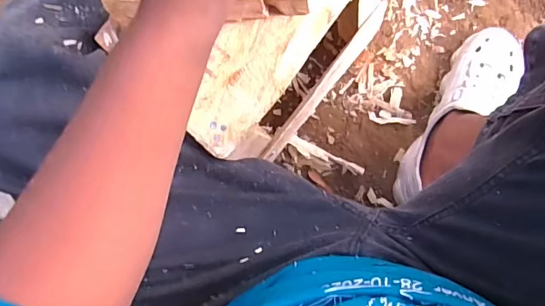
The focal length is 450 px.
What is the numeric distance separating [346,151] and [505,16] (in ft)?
1.080

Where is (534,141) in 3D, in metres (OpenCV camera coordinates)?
(0.178, -0.007, 0.281)

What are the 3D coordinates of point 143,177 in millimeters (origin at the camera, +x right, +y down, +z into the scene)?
(-72, 13, 275)

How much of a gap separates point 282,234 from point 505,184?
8.46 inches

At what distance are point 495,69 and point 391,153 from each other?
18.4 centimetres

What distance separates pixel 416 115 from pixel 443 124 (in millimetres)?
82

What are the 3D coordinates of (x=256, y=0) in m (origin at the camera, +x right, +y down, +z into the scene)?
(-0.013, -0.131, 0.380)

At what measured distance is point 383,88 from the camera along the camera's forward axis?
0.613 meters

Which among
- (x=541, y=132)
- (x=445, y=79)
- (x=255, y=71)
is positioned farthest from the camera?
(x=445, y=79)

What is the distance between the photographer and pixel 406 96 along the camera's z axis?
0.615 meters

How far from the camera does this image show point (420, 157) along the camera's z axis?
55.1 cm

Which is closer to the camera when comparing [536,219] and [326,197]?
[536,219]

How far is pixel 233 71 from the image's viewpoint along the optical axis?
1.367 ft

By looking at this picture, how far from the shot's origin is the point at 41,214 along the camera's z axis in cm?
26.6

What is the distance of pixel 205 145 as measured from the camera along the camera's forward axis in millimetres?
413

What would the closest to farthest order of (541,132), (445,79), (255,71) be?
(541,132) → (255,71) → (445,79)

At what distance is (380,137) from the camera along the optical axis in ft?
2.027

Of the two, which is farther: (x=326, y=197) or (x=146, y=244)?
(x=326, y=197)

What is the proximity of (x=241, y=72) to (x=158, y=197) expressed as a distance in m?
0.163

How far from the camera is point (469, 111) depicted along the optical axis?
513 mm

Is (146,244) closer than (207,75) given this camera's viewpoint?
Yes

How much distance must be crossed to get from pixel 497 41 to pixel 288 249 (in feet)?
1.325

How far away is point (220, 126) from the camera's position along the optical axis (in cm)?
41.2
